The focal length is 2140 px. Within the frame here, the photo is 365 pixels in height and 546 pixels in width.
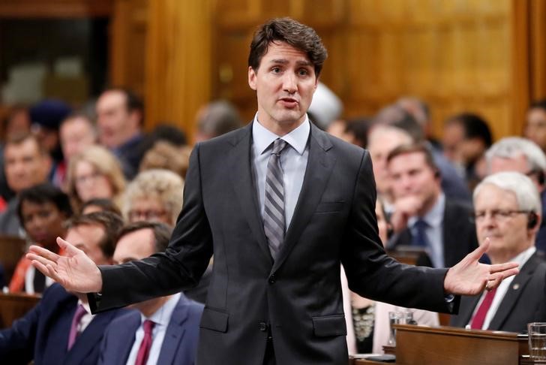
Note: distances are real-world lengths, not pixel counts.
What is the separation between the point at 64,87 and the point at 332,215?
16.0m

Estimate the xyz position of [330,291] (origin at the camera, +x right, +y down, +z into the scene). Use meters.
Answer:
(0.15, 0.28, 5.45)

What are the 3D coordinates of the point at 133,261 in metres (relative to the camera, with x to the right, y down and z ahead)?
(-0.37, 0.21, 5.71)

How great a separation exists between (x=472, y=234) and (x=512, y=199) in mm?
2439

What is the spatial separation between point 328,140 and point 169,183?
4.82 m

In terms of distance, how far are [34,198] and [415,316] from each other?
3.60 metres

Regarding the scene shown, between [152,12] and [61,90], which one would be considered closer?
[152,12]

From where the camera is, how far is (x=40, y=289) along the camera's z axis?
10.9m

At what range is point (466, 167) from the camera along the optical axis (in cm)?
1519

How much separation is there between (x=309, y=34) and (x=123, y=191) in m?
7.14

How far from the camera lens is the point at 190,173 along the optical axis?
5.73m

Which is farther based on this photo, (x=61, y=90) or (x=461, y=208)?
(x=61, y=90)

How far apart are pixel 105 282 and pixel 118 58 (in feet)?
49.2

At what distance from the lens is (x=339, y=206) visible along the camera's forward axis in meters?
5.48

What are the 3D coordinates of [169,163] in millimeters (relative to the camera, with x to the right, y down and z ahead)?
(-615, -114, 12742)

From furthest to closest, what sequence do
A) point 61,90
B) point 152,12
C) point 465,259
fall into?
point 61,90 > point 152,12 > point 465,259

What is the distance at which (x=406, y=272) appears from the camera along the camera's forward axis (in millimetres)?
5602

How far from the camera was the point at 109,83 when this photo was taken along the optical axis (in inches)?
829

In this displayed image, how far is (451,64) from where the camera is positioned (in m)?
19.3

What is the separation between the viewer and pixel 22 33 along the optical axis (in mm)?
21156

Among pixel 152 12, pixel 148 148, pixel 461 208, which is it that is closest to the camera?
pixel 461 208

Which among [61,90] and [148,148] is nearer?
[148,148]

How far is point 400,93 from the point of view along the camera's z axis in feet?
64.5
